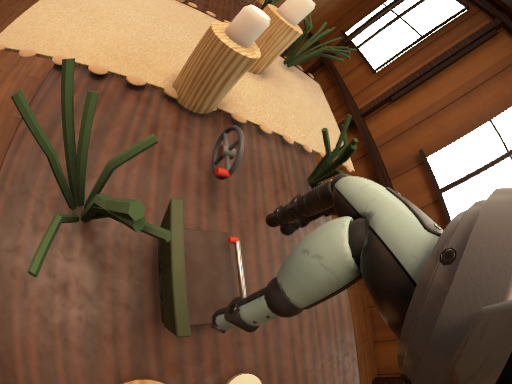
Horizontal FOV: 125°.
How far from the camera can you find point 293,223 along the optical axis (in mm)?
177

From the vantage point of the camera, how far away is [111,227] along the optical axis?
1.223 feet

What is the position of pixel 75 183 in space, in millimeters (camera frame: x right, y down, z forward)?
(-279, -13, 288)

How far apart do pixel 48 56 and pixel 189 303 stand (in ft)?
2.248

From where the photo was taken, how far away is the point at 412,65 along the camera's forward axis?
2.135 m

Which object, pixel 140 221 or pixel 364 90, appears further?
pixel 364 90

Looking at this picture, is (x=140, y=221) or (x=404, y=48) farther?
(x=404, y=48)

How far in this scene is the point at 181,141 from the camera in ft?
1.836

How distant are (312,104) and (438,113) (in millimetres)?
1819

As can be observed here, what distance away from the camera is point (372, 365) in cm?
183.4

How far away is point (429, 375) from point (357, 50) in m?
3.645

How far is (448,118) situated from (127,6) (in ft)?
9.114

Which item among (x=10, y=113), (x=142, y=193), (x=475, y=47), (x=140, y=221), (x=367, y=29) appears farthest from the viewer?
(x=367, y=29)

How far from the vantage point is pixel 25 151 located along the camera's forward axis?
294 mm

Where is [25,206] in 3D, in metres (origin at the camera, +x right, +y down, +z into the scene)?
(-0.406, 0.026, 0.270)

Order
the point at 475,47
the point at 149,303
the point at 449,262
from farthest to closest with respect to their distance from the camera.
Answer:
the point at 475,47 > the point at 149,303 > the point at 449,262

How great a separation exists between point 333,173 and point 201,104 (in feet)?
1.412

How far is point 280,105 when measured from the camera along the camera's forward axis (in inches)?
37.37

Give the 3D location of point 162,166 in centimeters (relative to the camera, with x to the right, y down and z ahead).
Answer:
(-21.0, -5.7, 49.7)

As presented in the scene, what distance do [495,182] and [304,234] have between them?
2.070 m

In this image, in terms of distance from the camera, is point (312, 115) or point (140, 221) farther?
point (312, 115)

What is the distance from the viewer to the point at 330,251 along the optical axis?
0.073 m

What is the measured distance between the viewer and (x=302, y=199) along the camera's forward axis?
0.139m
